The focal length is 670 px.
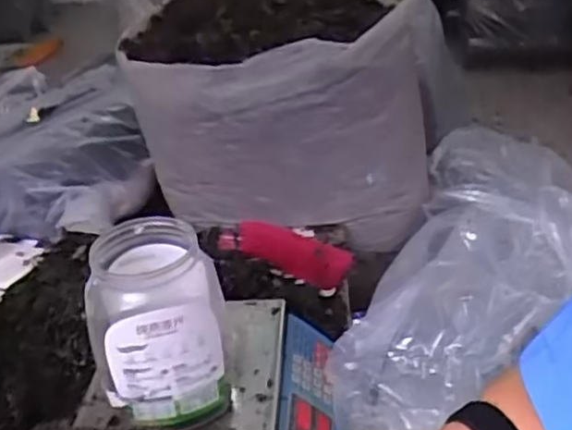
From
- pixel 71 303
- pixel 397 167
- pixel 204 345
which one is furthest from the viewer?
pixel 397 167

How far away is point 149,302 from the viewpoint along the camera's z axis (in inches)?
25.86

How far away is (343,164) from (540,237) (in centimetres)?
40.9

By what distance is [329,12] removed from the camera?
1254 mm

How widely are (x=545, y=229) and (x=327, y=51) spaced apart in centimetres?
54.7

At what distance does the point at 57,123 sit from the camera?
1350mm

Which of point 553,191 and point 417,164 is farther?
point 417,164

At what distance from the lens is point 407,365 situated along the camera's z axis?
0.827m

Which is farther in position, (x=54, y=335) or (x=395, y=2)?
(x=395, y=2)

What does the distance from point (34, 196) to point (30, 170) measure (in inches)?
2.54

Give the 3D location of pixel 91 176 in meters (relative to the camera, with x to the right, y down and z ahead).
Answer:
(-0.358, -0.072, 1.241)

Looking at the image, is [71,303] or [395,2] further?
[395,2]

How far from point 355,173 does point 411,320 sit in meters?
0.386

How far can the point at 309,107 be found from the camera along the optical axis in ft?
3.553

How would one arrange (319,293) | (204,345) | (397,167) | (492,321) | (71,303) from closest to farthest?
(204,345)
(492,321)
(71,303)
(319,293)
(397,167)

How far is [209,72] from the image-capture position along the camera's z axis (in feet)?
3.297

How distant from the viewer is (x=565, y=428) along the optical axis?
338 millimetres

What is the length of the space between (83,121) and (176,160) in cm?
27.0

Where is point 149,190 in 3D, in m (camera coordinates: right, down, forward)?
(-0.278, -0.049, 1.371)

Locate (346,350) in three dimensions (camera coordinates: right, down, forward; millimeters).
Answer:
(77, 174, 870)

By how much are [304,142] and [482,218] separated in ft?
1.331

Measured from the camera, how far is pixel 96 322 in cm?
68.6

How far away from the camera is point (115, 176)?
129.1cm
